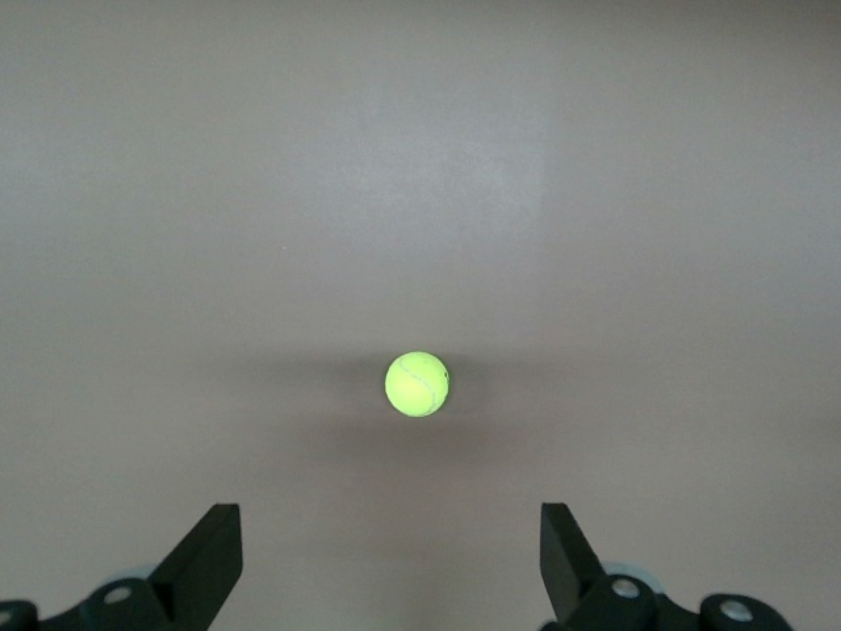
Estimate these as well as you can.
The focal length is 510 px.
Input: Is the robot's tool lined up with the small fuzzy yellow-green tennis ball, allowing 30 millimetres of error? (yes/no)
Output: Yes.
Input: how far forward must the claw go to be level with the small fuzzy yellow-green tennis ball
Tell me briefly.
Output: 303 millimetres along the approach axis.
